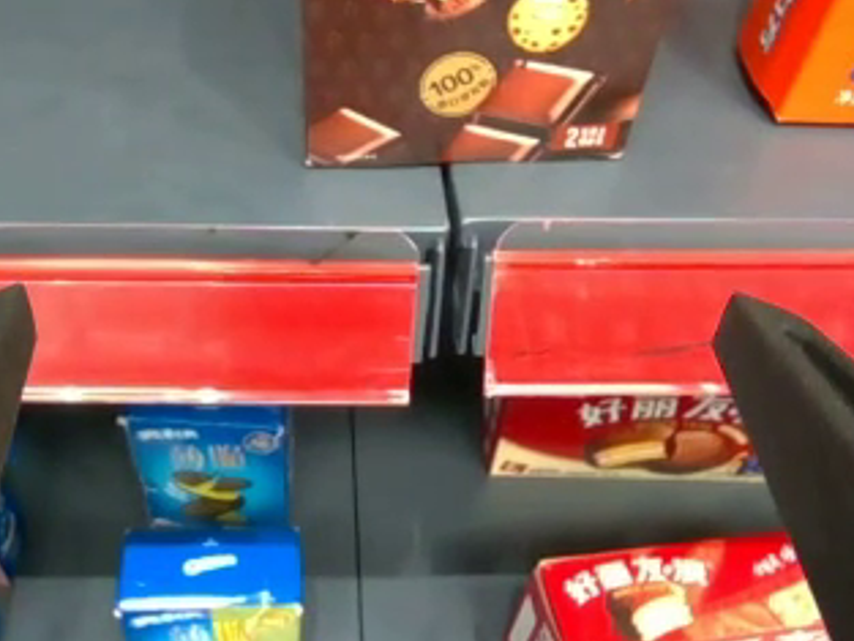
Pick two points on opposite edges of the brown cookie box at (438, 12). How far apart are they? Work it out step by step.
Actual span ≈ 8.5 cm
Endpoints: (304, 12), (669, 12)
Span in the image = 669 - 304 = 365 px
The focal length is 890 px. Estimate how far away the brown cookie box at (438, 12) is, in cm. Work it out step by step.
Depth = focal length · actual span / span in the image = 890 · 8.5 / 365 = 20.7 cm
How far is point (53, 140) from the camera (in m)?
0.251
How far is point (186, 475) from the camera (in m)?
0.521
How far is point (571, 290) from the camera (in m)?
0.222
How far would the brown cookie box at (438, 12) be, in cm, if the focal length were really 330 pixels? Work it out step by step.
Depth = focal length · actual span / span in the image = 330 · 8.5 / 365 = 7.7 cm
